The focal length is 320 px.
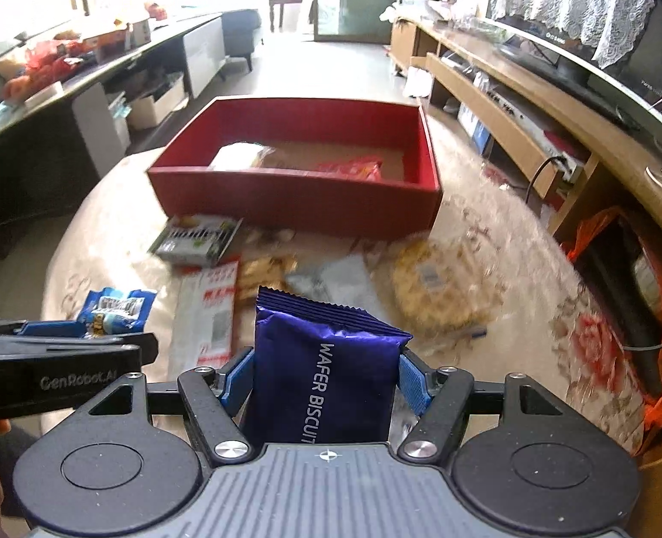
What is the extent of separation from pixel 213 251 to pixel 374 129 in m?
0.256

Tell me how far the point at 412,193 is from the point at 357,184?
1.78 inches

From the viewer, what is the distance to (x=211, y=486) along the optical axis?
4.3cm

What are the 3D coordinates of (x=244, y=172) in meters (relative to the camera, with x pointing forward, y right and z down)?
(0.256, -0.073, -0.083)

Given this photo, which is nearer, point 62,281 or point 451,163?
point 62,281

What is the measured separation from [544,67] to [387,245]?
72.5cm

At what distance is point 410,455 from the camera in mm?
53

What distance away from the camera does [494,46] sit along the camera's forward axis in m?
0.719

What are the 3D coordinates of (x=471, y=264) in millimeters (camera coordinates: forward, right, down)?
(244, 114, -5)

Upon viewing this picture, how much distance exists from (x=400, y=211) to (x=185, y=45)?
105.1 centimetres

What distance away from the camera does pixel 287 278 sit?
0.257 metres

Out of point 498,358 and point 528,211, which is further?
point 528,211

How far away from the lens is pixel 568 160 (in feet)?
1.184

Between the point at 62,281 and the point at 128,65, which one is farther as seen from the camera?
the point at 128,65

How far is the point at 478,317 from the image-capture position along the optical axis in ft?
0.707

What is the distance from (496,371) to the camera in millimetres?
222

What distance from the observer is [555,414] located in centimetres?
6.2

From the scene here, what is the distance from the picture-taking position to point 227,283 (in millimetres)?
249

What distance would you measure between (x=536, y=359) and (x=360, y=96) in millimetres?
1302

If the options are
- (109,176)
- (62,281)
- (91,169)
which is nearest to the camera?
(62,281)

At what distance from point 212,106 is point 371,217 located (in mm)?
271

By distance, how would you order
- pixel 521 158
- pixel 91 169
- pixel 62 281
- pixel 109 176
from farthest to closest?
1. pixel 91 169
2. pixel 521 158
3. pixel 109 176
4. pixel 62 281

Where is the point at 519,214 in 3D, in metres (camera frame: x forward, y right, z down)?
(0.332, 0.226, -0.067)
